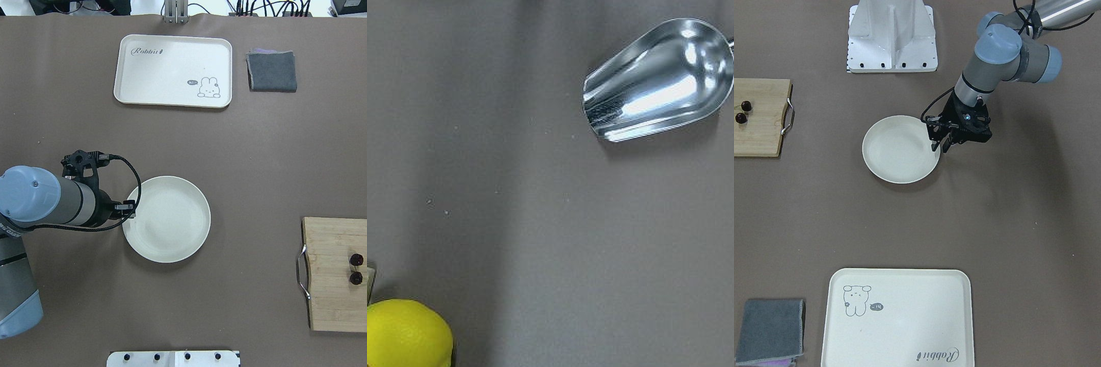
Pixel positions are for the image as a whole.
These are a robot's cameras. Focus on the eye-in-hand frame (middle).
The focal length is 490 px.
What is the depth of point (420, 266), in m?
0.47
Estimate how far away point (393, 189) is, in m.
0.48
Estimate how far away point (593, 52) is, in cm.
49.7
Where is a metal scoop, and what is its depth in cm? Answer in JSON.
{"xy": [662, 79], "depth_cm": 47.6}
